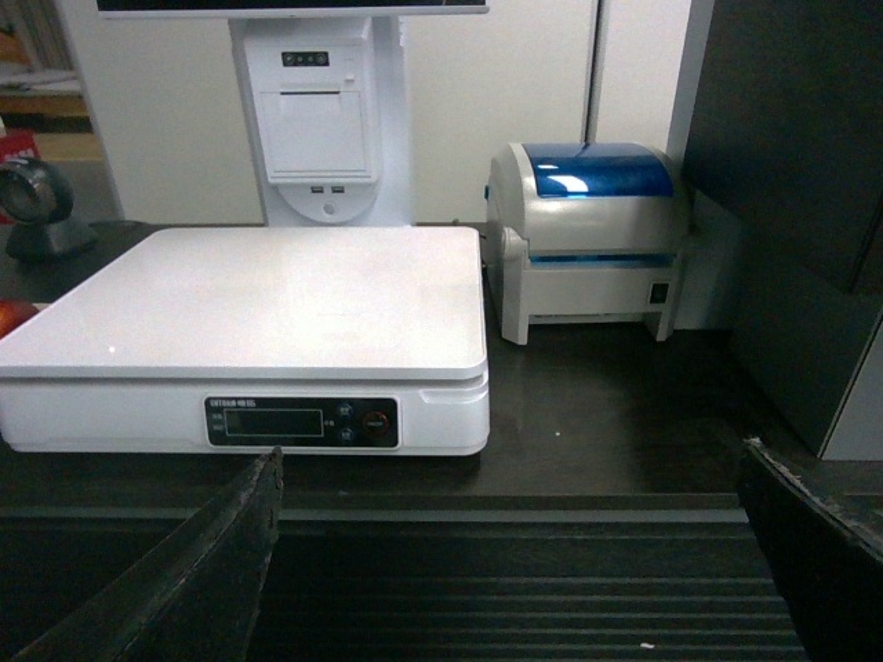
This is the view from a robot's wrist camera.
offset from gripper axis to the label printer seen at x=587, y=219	0.102 m to the right, 0.084 m down.
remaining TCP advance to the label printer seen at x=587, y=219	0.409 m.
